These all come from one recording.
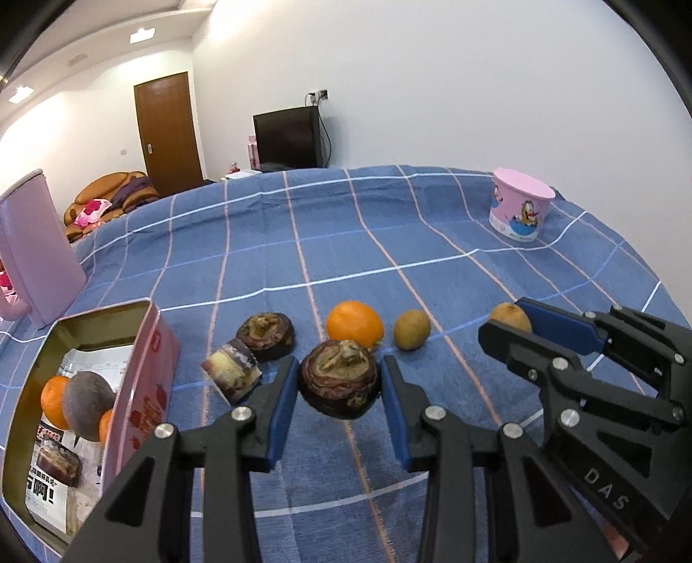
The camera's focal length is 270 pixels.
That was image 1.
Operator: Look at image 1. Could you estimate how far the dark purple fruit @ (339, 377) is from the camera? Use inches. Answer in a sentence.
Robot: The depth is 4 inches.
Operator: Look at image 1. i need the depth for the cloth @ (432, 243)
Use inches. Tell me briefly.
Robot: Roughly 12 inches.
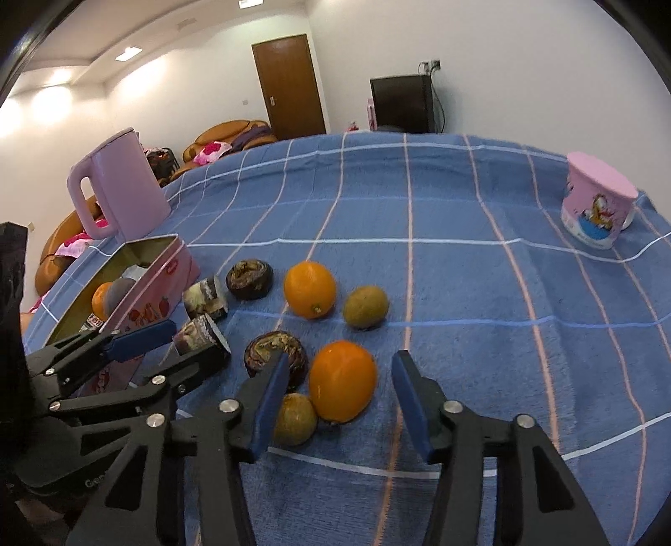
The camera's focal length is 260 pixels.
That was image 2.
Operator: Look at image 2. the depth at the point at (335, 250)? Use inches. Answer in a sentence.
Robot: It's 9 inches away.
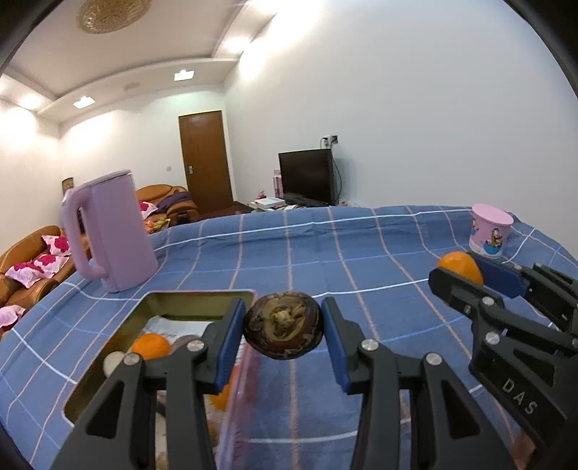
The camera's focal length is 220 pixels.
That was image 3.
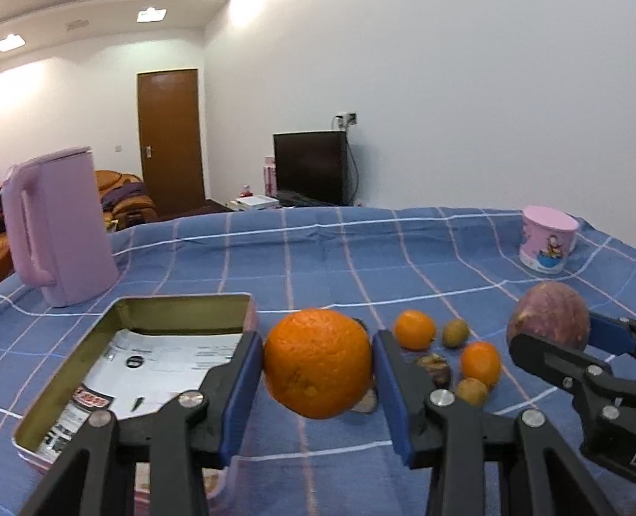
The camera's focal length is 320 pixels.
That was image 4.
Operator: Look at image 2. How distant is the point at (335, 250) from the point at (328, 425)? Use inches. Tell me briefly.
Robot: Around 6 inches, point to point.
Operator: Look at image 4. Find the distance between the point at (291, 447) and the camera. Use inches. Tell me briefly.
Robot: 7 inches, roughly.
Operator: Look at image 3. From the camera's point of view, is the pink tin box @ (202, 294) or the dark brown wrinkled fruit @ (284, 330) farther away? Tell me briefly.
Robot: Looks like the pink tin box.
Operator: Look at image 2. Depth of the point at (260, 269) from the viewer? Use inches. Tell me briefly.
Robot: Approximately 8 inches.
